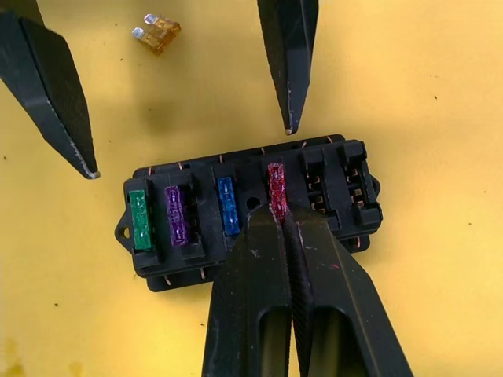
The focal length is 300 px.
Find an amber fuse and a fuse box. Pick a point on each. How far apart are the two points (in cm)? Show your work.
Amber fuse: at (156, 34), depth ≈ 14.7 cm
Fuse box: at (207, 206), depth ≈ 11.8 cm
Difference across the image ≈ 8.9 cm
Depth difference = 14.7 − 11.8 = 2.9 cm
Total distance = √(difference across the image² + depth difference²) = √(8.9² + 2.9²) = 9.4 cm
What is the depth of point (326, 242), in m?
0.071
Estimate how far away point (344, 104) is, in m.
0.141
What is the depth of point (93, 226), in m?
0.133
